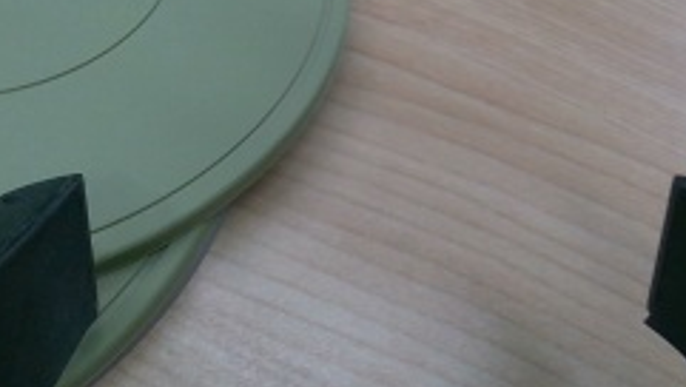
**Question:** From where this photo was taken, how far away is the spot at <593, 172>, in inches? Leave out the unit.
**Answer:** 5.7

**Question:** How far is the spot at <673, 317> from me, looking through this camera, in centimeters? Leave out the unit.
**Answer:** 8.7

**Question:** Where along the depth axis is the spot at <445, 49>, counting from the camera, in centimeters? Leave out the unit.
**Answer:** 15.6

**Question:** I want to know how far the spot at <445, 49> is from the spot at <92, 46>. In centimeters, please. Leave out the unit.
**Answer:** 8.4

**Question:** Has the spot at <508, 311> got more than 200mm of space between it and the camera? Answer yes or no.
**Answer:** no

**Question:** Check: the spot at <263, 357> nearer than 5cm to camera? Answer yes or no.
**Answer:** no

